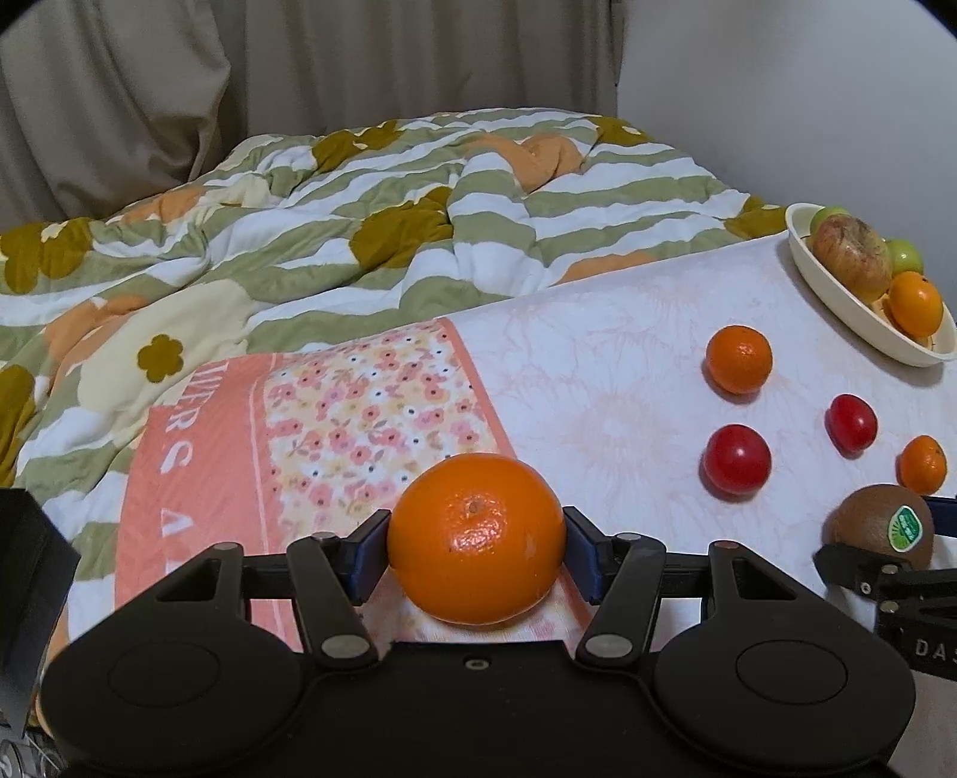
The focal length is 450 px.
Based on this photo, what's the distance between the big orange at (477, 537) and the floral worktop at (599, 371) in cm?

~13.2 centimeters

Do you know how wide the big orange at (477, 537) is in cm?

Approximately 5.4 centimeters.

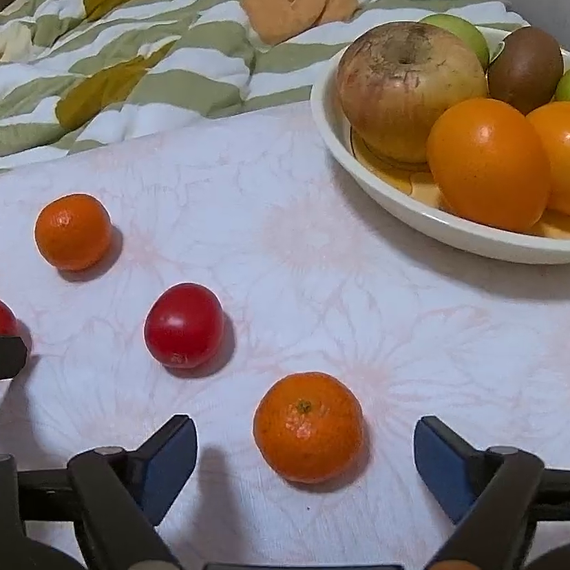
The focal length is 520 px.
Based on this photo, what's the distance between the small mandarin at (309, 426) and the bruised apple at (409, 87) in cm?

~14.9 centimeters

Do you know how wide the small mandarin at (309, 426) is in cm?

Approximately 3.5 centimeters.

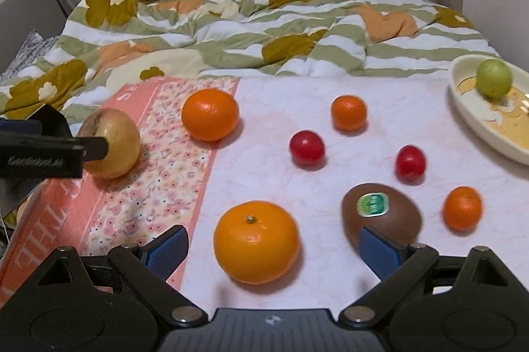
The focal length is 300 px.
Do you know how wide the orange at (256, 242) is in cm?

Approximately 5.7 centimeters.

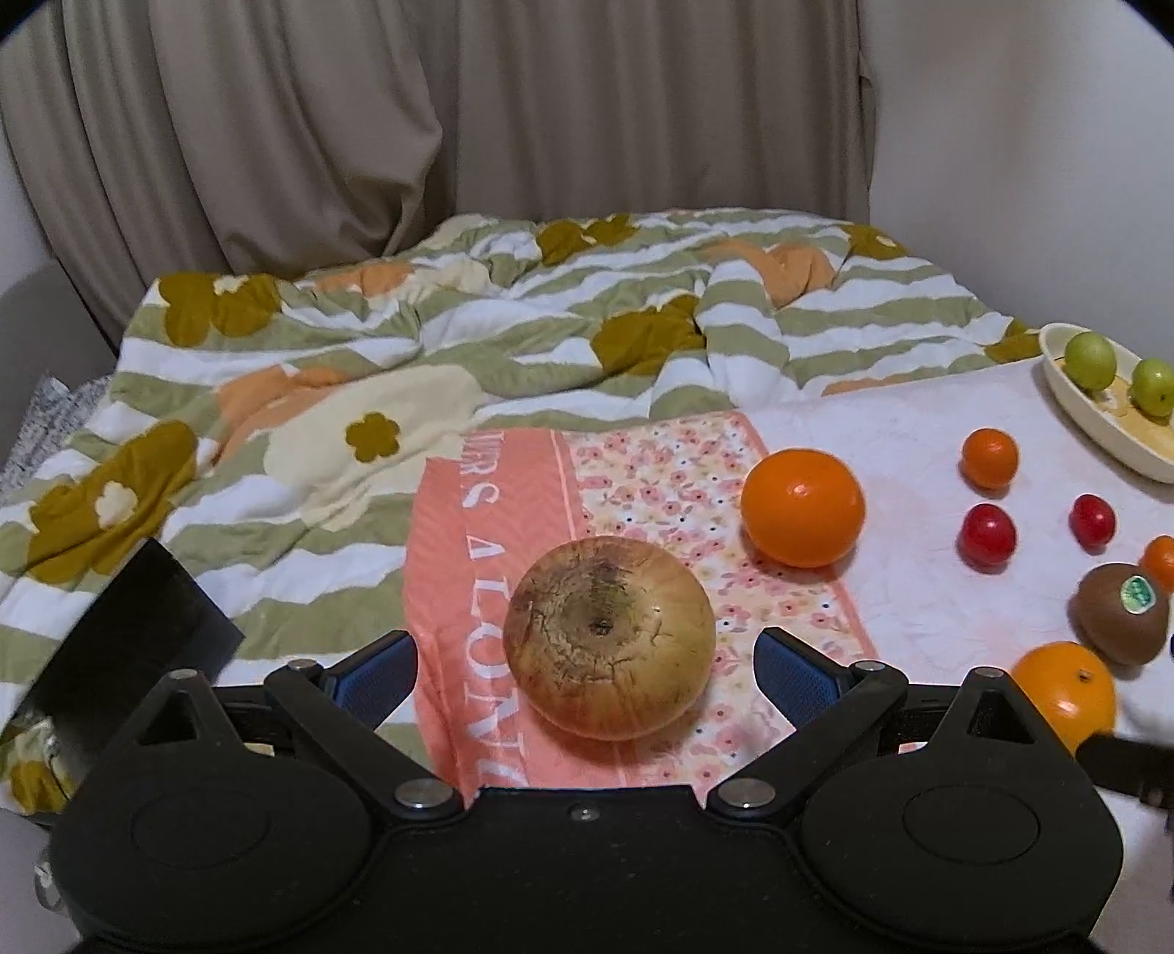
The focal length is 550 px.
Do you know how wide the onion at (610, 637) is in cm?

Approximately 7.1 centimeters.

